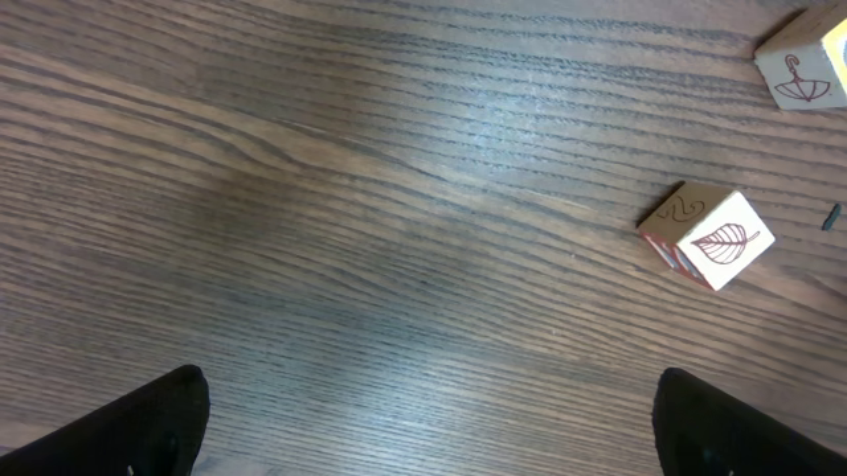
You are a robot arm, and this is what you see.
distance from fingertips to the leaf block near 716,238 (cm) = 13.7
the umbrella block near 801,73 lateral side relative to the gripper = right
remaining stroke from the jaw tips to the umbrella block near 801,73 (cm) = 10.6
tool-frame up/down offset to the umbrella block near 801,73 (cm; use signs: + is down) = -5.7
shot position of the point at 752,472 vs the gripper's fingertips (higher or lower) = lower
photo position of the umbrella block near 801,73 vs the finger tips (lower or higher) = higher
